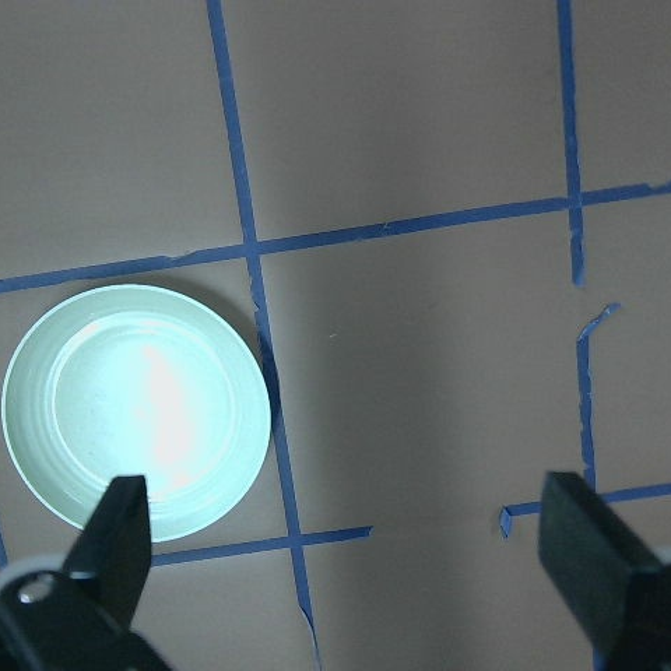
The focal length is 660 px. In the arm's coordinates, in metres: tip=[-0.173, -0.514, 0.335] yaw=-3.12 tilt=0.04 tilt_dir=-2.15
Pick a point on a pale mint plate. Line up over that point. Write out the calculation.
Pale mint plate: pixel (132, 380)
Spot straight below the gripper: (311, 308)
Gap right in the image ~ -0.136 m
Gap up in the image ~ -0.052 m
Image right, in the arm's axes = (cos(yaw), sin(yaw)) = (cos(-3.12), sin(-3.12)) = (-1.000, -0.022)
Image up, in the arm's axes = (-sin(yaw), cos(yaw)) = (0.022, -1.000)
Move = gap right * image right + gap up * image up = -0.136 * (-1.000, -0.022) + (-0.052) * (0.022, -1.000) = (0.135, 0.055) m
Goal = tip + move = (-0.173, -0.514) + (0.135, 0.055) = (-0.038, -0.459) m
Length of the move = sqrt(0.135**2 + 0.055**2) = 0.146 m
Already lined up (within 0.02 m)? 0.146 >= 0.02, so no
